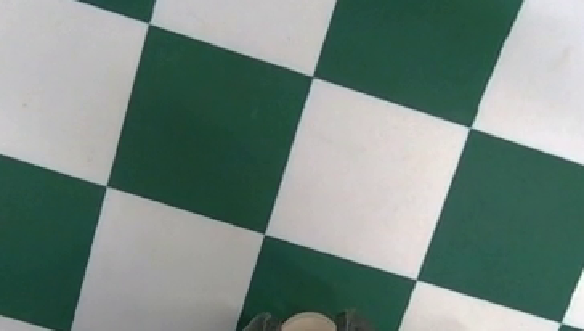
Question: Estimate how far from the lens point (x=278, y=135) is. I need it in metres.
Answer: 0.157

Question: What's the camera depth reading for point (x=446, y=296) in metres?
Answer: 0.160

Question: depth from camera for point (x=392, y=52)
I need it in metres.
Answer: 0.154

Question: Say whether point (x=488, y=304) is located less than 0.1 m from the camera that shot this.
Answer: Nope.

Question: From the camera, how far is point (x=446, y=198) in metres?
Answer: 0.157

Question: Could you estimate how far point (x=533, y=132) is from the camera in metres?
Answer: 0.155

